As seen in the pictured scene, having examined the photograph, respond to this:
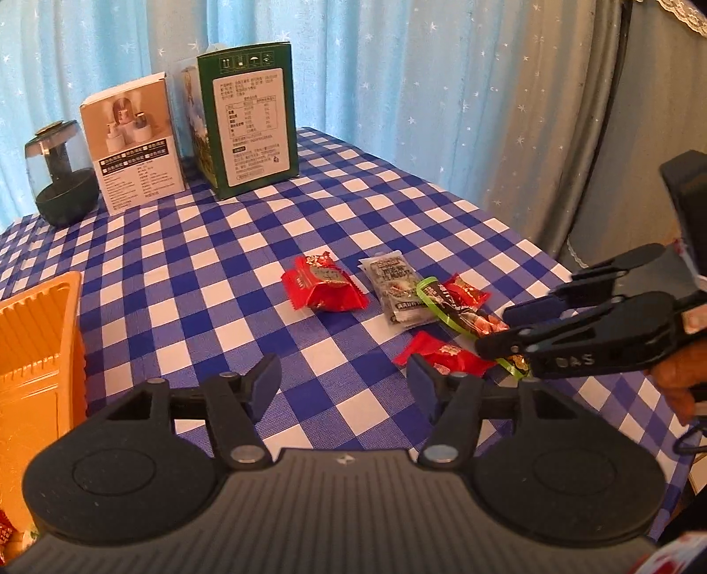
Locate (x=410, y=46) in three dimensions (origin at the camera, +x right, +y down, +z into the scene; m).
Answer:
(0.158, -0.563, 0.642)

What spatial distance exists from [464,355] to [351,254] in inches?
6.57

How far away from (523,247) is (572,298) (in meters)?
0.18

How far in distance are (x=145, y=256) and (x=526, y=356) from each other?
1.243 feet

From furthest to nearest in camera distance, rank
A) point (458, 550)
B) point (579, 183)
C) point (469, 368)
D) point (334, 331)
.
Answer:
1. point (579, 183)
2. point (334, 331)
3. point (469, 368)
4. point (458, 550)

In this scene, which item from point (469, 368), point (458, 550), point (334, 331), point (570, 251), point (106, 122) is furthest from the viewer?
point (570, 251)

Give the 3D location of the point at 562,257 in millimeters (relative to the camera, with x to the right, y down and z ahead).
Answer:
(858, -85, 1094)

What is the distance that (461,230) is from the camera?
381 mm

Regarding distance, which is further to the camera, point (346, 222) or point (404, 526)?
point (346, 222)

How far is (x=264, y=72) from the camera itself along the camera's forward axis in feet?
1.15

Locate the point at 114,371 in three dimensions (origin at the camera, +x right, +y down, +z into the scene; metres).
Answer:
(-0.196, 0.079, 0.222)

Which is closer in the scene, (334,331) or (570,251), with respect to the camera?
(334,331)

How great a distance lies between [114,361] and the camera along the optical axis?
229 mm

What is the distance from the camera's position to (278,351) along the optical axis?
252 mm

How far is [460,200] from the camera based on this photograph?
0.44 metres

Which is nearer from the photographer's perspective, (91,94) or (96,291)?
(96,291)

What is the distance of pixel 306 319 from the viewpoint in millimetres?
277

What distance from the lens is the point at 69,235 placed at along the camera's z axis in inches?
14.76

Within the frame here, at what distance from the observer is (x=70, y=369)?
15.2 centimetres

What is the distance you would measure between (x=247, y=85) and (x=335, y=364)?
0.34 meters

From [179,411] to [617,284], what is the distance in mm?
234

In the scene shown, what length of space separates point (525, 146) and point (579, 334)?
3.494ft

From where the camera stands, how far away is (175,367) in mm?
234
